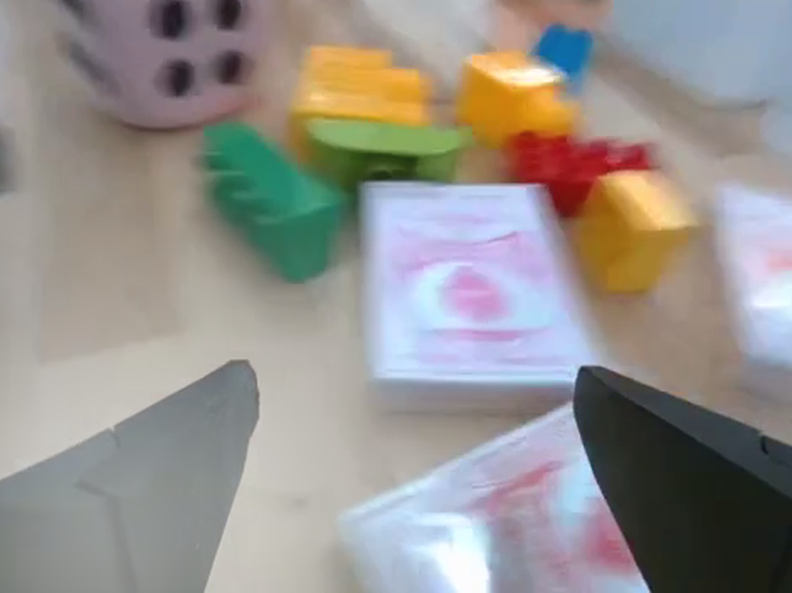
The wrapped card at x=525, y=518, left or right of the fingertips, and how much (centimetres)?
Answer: Roughly 2.7 centimetres right for the wrapped card at x=525, y=518.
